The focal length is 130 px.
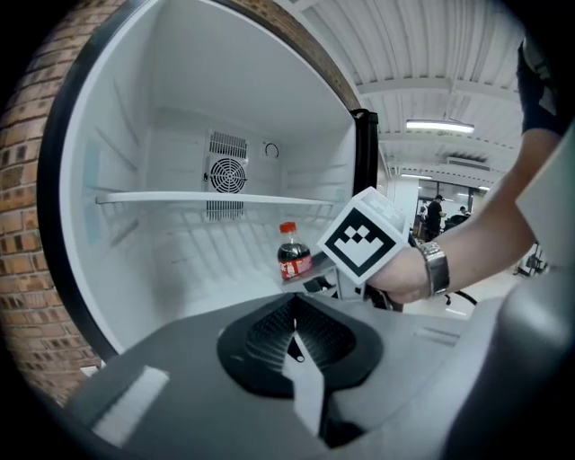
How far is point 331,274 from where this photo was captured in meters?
0.169

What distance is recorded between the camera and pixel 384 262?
10.7 centimetres

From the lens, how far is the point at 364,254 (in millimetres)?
117

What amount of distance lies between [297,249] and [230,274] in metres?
0.206

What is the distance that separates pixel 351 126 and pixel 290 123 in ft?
0.454

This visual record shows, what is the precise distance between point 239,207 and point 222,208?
42mm

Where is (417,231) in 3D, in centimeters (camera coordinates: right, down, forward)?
(461.5, 15.2, 390.3)

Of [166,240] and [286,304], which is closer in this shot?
[286,304]

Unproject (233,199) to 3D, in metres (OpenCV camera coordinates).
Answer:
(-0.059, -0.028, 0.132)

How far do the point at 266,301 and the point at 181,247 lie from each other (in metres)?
0.249

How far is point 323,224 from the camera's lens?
32.1cm

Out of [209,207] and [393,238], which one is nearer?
[393,238]

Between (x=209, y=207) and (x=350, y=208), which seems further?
(x=209, y=207)

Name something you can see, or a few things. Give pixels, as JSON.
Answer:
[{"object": "lit strip light", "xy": [439, 127]}, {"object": "white ribbed ceiling", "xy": [422, 54]}]

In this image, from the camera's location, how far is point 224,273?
0.308 metres

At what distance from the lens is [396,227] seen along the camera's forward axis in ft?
0.355

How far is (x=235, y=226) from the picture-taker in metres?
0.315

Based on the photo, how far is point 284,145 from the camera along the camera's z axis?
36.0 centimetres
